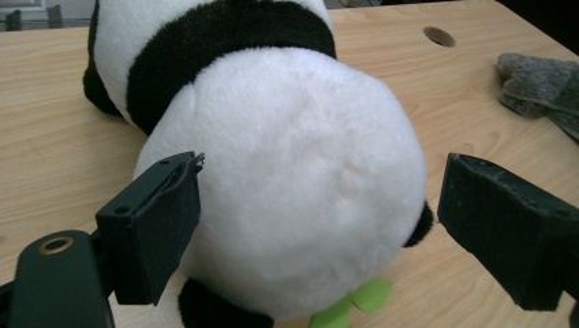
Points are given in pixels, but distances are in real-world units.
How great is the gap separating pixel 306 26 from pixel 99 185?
159 millimetres

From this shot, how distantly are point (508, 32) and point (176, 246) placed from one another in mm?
613

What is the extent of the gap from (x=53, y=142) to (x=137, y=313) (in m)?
0.128

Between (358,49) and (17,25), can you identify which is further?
(17,25)

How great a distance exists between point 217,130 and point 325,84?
0.151 feet

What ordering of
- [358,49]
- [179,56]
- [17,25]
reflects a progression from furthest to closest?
1. [17,25]
2. [358,49]
3. [179,56]

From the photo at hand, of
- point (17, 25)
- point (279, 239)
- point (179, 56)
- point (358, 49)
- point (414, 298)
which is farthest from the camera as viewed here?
point (17, 25)

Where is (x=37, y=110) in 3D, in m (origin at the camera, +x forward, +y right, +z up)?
(0.208, -0.178, 0.038)

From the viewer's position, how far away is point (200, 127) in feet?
0.367

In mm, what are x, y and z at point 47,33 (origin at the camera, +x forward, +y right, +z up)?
(253, -208, 112)

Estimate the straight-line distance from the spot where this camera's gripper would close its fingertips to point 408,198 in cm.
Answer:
3.6

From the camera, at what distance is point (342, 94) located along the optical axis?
117 millimetres

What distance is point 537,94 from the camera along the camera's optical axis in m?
0.318

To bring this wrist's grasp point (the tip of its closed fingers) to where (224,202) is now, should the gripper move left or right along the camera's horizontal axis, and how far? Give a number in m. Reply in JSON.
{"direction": "left", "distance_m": 0.034}

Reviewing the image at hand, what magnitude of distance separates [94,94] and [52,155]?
48 mm

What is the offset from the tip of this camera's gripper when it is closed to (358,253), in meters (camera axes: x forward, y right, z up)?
(0.000, 0.016, -0.028)

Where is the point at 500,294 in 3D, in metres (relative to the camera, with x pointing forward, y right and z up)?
(0.203, 0.147, -0.091)

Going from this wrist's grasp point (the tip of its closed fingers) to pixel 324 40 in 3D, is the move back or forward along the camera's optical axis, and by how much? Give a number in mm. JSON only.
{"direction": "forward", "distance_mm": 36}

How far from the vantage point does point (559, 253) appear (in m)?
0.063

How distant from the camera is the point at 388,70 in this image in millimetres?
337

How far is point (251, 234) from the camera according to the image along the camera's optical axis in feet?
0.353

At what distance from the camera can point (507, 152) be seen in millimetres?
296

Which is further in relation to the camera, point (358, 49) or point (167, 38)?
point (358, 49)

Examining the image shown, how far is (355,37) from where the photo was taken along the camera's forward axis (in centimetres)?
36.4

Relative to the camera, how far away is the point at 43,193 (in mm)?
177

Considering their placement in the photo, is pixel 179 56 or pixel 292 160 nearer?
pixel 292 160
